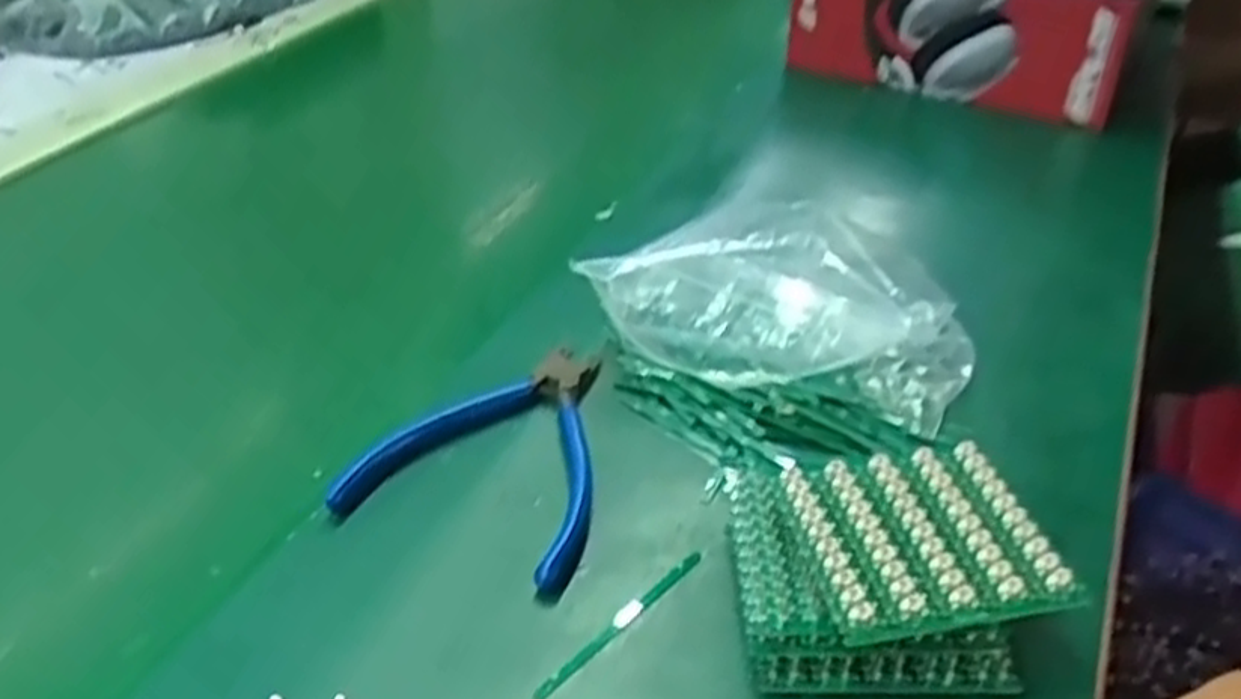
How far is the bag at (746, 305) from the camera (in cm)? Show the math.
Opposite edges: (569, 264), (974, 365)
Actual size ≈ 19.4 cm
Size in pixels = √((974 - 569)² + (365 - 264)²) = 417 px
Focal length ≈ 1070 px
Distance = focal length × actual size / size in pixels = 1070 × 19.4 / 417 = 49.8 cm
